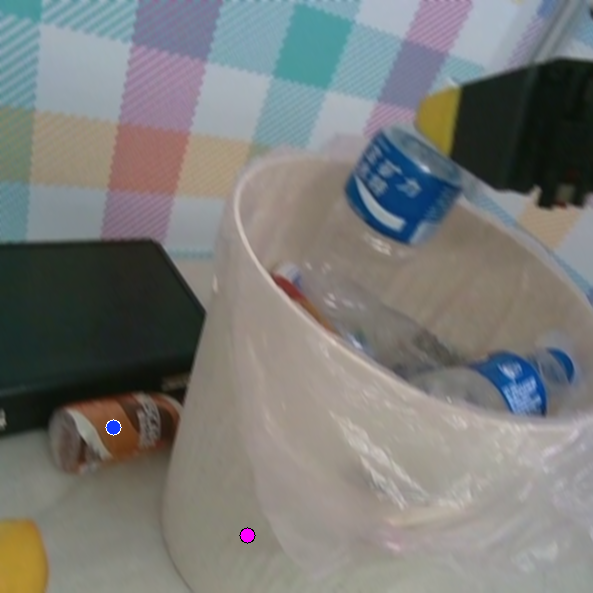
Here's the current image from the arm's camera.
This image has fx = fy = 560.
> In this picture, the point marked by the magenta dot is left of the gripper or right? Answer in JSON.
{"value": "left"}
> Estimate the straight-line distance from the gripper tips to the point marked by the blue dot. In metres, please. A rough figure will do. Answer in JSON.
{"value_m": 0.39}
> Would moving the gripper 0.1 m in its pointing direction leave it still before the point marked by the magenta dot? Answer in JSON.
{"value": true}
